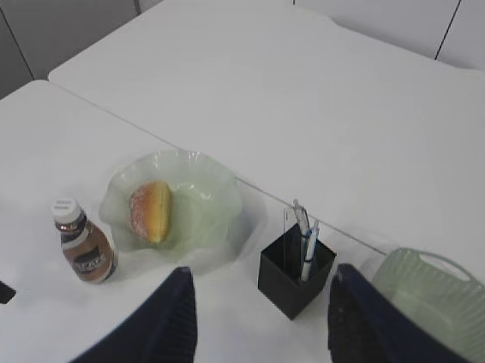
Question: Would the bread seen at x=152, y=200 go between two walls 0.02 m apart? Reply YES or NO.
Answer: NO.

